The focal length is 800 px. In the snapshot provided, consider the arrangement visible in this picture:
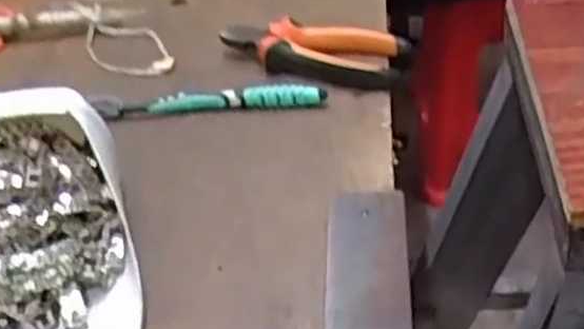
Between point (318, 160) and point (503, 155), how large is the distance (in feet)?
1.205

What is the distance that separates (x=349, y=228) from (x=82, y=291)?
16.4 cm

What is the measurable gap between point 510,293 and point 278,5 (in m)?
0.576

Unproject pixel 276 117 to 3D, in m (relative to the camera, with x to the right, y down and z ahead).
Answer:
(-0.011, -0.035, 0.606)

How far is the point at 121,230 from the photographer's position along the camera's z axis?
502mm

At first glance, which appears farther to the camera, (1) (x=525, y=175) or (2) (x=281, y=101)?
(1) (x=525, y=175)

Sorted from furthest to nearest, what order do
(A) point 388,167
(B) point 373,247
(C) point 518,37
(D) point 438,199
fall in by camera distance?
(D) point 438,199 → (C) point 518,37 → (A) point 388,167 → (B) point 373,247

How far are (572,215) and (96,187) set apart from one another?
319 mm

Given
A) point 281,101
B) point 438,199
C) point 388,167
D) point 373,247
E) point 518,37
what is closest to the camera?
point 373,247

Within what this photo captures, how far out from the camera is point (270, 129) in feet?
1.966

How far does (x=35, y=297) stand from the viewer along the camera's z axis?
0.474m

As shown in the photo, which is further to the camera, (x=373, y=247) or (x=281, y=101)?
(x=281, y=101)

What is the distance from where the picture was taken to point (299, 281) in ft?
1.597

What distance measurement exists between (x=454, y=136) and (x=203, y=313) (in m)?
1.203

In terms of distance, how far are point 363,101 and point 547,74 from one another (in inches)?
6.51

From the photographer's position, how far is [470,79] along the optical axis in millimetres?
1489

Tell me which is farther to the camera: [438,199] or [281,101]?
[438,199]

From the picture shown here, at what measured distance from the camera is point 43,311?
47.2cm

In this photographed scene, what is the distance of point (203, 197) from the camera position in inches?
21.49

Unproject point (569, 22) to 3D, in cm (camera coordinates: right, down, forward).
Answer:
(25.4, -13.0, 72.2)

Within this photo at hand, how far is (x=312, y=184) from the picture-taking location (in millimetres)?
551

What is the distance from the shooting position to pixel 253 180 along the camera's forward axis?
0.557 metres

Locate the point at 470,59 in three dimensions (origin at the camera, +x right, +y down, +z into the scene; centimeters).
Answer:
(32.8, -19.2, 145.9)
